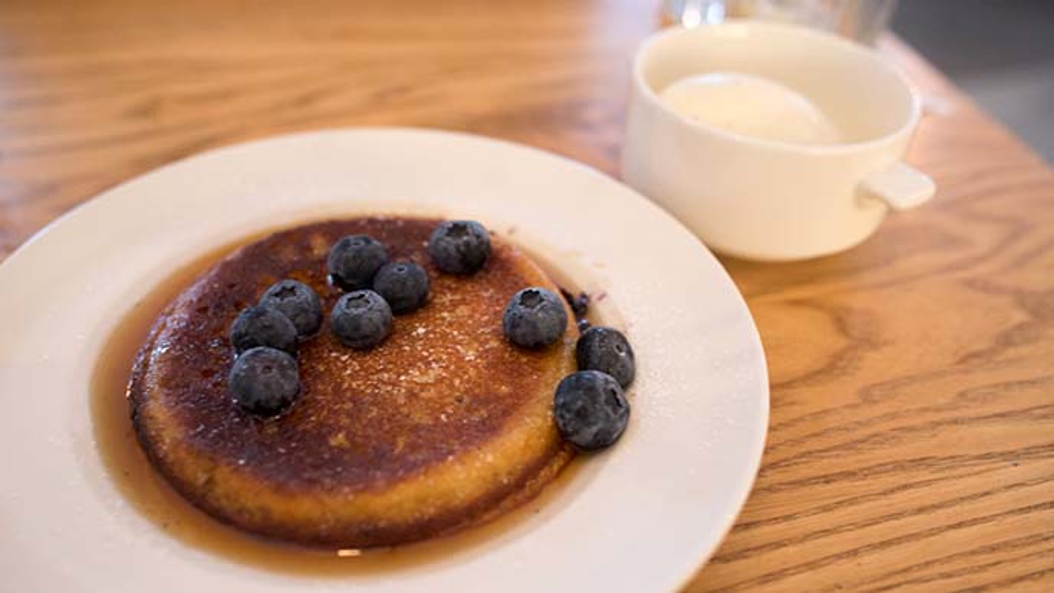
How far away from the viewer does the white ceramic cup sit? Use m.
The depth is 0.343 meters.
Across, is the white ceramic cup bigger than 0.2 meters? Yes or no?
no
Give your best guess for how wide the pancake at pixel 356,405 is. Use m.
It's about 0.113 meters across.
Guess how far the blueberry at pixel 590,409 is from the lens. Use m.
Roughly 0.286 meters from the viewpoint.
Give the depth of the cup handle relative to the camera. Use m.
About 0.342 meters from the camera.
